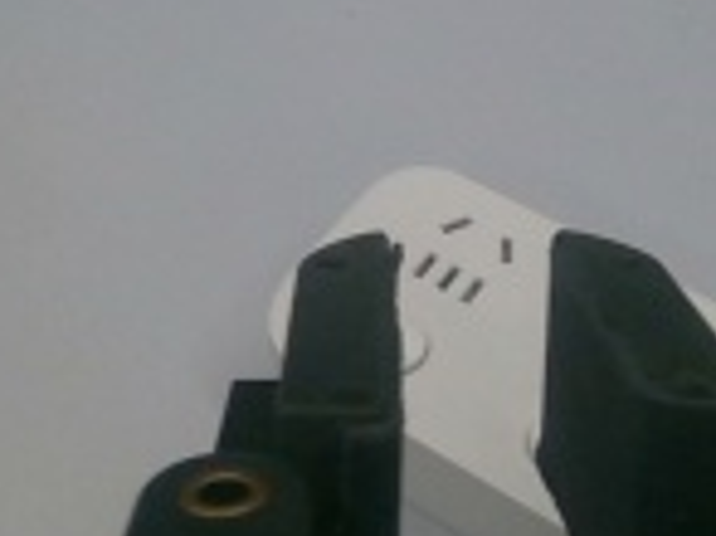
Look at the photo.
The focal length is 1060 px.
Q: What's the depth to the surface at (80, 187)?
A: I'd say 30.3 centimetres.
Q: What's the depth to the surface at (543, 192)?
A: I'd say 29.9 centimetres.
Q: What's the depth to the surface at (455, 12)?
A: I'd say 34.4 centimetres.
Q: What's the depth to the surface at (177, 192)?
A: I'd say 30.2 centimetres.
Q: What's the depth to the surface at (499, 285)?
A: I'd say 24.1 centimetres.
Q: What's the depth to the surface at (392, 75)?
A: I'd say 32.8 centimetres.
